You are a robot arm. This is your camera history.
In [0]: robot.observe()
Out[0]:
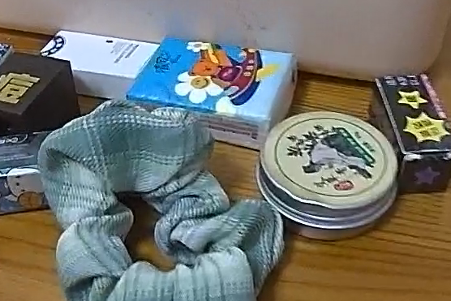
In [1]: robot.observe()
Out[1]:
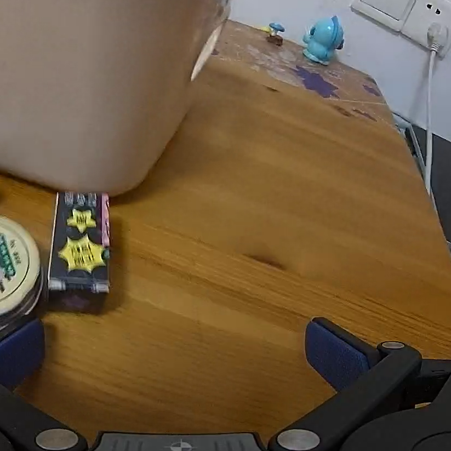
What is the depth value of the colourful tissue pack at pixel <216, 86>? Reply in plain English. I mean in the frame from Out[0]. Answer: About 25.7 centimeters from the camera.
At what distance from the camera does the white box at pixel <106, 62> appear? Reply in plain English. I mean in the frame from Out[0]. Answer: The depth is 28.0 centimeters.
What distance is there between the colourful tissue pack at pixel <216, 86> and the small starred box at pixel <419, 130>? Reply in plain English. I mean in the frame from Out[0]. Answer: I'd say 8.7 centimeters.
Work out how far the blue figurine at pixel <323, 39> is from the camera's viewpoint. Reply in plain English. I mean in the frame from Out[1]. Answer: Roughly 48.9 centimeters from the viewpoint.
